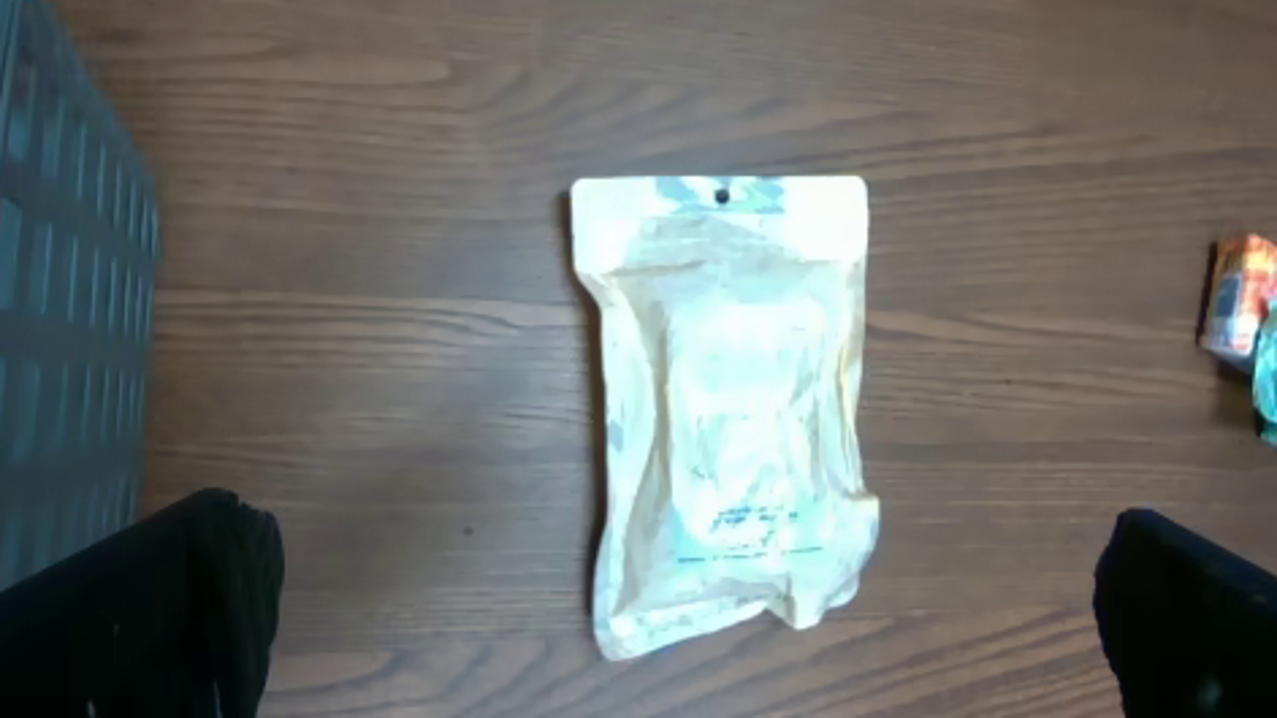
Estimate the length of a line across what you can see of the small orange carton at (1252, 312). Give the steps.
Real size ≈ 8.0 cm
Edge pixels: (1242, 368), (1266, 243)
Size in pixels = sqrt((1266 - 1242)^2 + (368 - 243)^2) = 127 px
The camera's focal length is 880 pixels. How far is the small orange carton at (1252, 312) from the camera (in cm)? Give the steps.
Distance = focal length * real size / size in pixels = 880 * 8.0 / 127 = 55.4 cm
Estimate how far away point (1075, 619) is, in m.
0.495
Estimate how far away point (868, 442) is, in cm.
48.0
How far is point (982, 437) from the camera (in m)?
0.498
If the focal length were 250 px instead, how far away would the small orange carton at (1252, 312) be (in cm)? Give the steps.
Distance = focal length * real size / size in pixels = 250 * 8.0 / 127 = 15.7 cm
